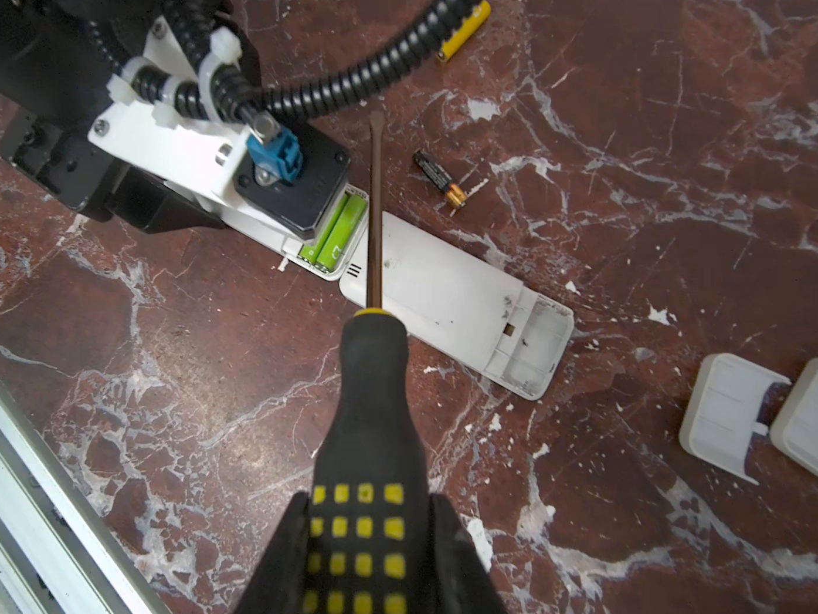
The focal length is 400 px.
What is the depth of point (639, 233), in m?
0.24
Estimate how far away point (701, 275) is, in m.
0.23
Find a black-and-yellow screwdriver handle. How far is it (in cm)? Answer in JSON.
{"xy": [369, 566], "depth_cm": 6.4}
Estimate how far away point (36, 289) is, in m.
0.27
